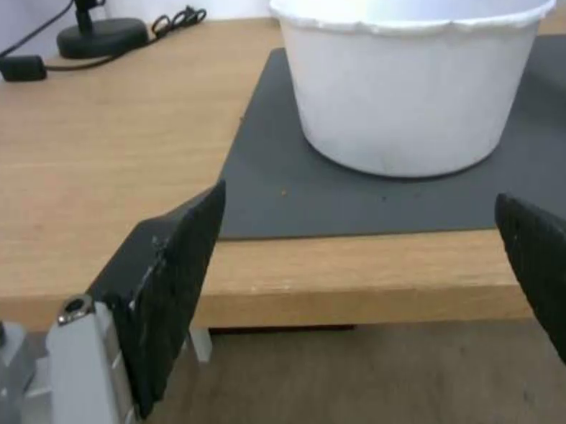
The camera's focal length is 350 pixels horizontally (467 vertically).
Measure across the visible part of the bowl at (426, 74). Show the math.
Actual size ~ 18.0 cm
Edge pixels: (290, 74), (522, 74)
Size in pixels = 522 - 290 = 232 px
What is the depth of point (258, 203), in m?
0.267
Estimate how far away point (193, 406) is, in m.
1.008
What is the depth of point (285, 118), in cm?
37.3
